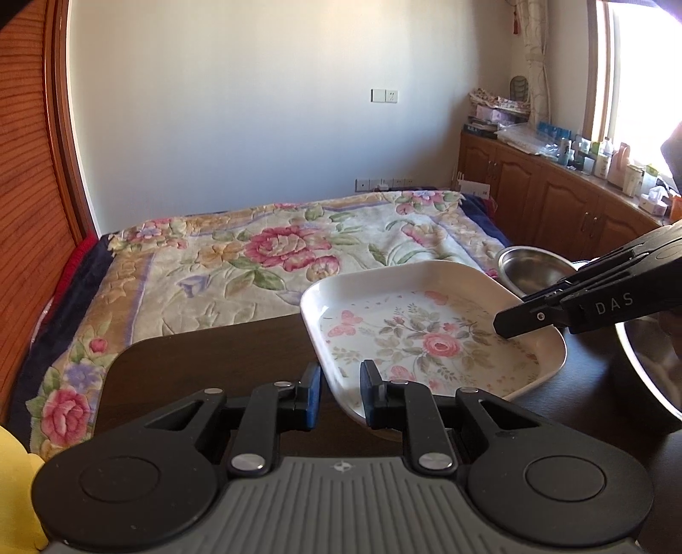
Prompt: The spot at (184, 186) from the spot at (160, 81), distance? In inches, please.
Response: About 25.1 inches.

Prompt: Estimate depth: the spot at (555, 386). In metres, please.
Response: About 0.220 metres.

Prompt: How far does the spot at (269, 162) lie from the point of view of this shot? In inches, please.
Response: About 63.7 inches.

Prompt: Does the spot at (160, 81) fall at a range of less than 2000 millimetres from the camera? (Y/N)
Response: Y.

